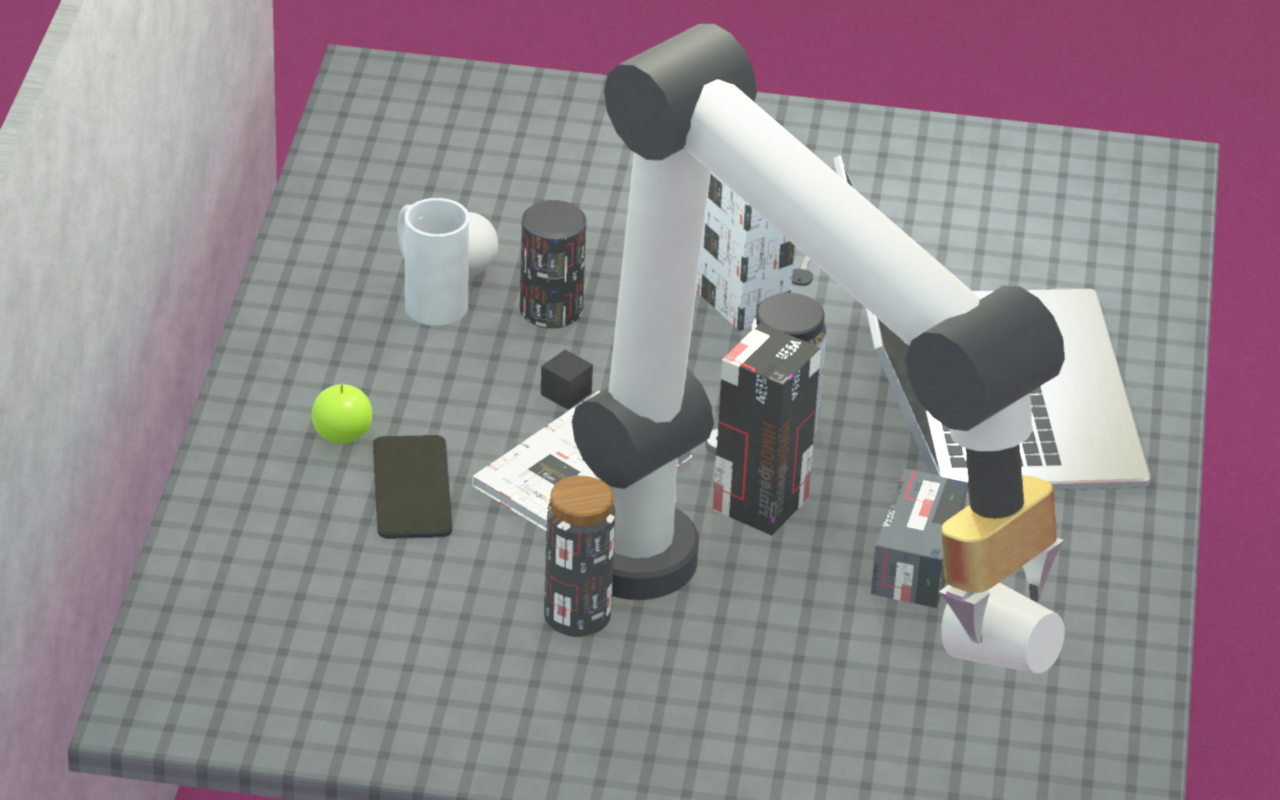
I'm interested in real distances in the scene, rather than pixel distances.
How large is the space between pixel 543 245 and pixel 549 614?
471 mm

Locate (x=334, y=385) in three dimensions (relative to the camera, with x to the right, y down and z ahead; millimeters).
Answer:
(-309, -15, 4065)

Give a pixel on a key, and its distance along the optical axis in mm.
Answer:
(802, 274), 4235 mm

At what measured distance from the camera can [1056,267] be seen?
426.7 cm

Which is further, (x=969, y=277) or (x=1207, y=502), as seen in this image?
(x=1207, y=502)

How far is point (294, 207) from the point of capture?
14.108ft

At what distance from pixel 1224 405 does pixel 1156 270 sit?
90.9cm

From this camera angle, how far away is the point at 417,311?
414.4cm

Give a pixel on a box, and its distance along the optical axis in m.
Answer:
[766,428], 3.833 m

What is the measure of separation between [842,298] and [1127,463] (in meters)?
0.386

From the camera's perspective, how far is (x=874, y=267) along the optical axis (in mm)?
3374

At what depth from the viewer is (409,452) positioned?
397.3cm

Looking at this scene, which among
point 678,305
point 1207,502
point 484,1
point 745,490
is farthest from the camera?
point 484,1

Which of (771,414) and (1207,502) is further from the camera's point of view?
(1207,502)

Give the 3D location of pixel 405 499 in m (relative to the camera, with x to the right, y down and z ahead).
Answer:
(-0.228, 0.097, 3.917)

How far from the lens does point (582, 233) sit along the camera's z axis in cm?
409.2

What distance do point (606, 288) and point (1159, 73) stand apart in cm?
174.8

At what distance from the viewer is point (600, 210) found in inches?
169.95

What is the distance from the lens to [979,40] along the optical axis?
5.785 metres
